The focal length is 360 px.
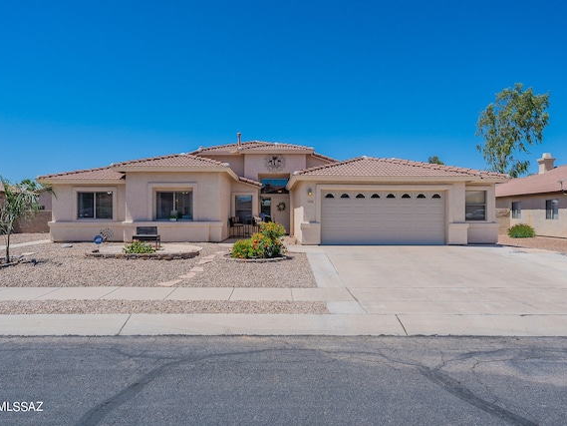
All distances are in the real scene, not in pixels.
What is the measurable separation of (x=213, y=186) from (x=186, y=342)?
1196 cm

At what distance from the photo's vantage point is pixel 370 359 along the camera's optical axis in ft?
15.2

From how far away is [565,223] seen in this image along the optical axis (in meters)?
21.4

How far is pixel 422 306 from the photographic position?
6.84 metres

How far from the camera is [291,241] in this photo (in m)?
18.2

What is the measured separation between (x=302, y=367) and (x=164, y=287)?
491 cm

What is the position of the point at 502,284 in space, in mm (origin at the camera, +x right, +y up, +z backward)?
(5212, -1707, -8707)

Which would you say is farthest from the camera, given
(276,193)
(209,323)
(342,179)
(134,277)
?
(276,193)

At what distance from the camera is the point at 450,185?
16468 millimetres

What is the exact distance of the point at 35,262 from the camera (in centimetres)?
1107

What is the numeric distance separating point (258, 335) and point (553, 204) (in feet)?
79.3

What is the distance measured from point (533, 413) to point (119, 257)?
11.5m

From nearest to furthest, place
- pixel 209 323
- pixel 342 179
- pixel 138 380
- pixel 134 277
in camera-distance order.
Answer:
pixel 138 380 → pixel 209 323 → pixel 134 277 → pixel 342 179

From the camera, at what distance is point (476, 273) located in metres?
10.0

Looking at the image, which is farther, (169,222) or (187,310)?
(169,222)

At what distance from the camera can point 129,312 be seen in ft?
21.0

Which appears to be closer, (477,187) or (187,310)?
(187,310)

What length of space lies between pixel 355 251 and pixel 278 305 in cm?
808

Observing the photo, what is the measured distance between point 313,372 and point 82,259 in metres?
10.3

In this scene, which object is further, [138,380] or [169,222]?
[169,222]

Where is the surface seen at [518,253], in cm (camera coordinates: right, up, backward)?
(911, -158, -1420)

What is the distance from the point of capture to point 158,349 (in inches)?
193

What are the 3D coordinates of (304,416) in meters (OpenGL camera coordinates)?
(0.19, -1.87, -3.32)
